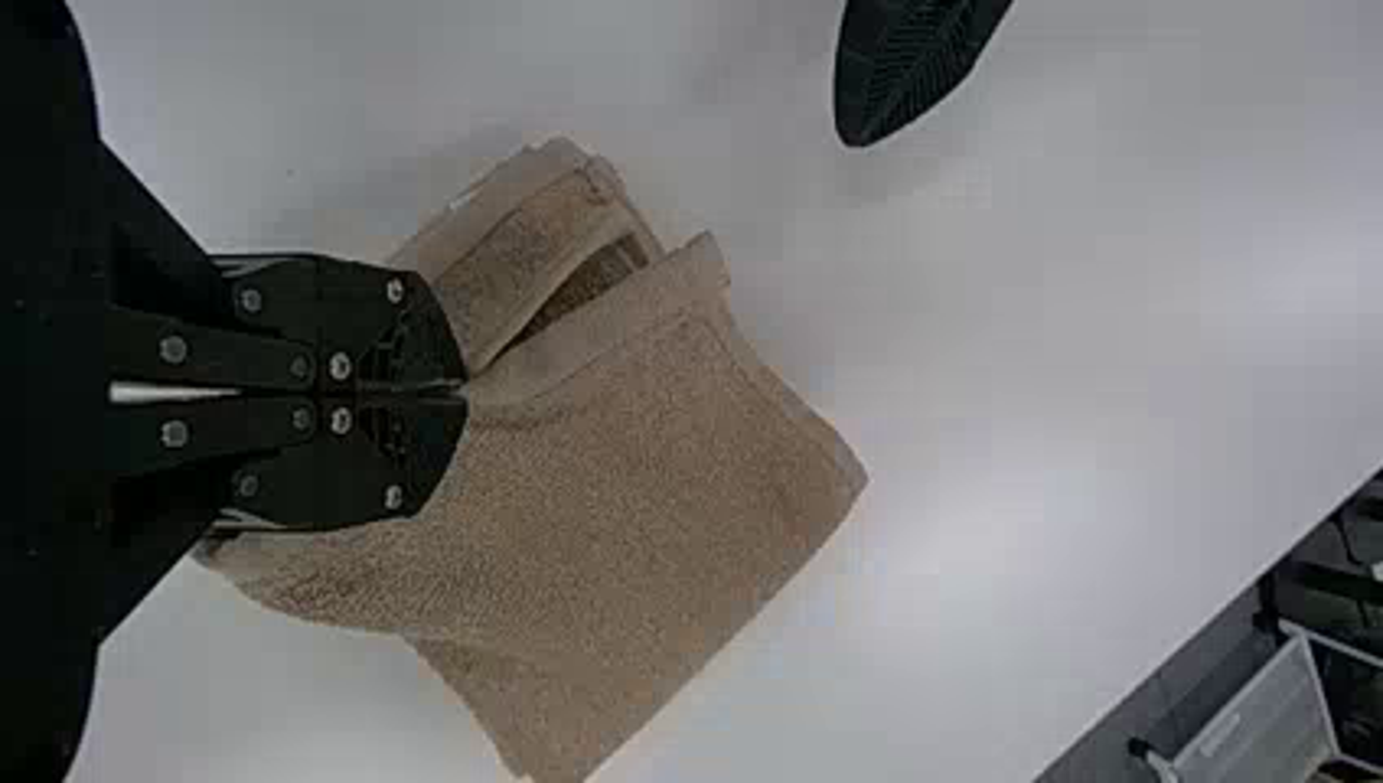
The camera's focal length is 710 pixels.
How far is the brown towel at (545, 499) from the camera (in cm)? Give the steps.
True size ≈ 19.7 cm
Edge pixels: (435, 664), (714, 250)
Size in pixels = √((714 - 435)² + (664 - 250)²) = 499 px
Distance from the camera = focal length · true size / size in pixels = 710 · 19.7 / 499 = 28.0 cm
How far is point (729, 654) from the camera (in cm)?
34.3
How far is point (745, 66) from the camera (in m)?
0.330
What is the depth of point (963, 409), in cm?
39.0
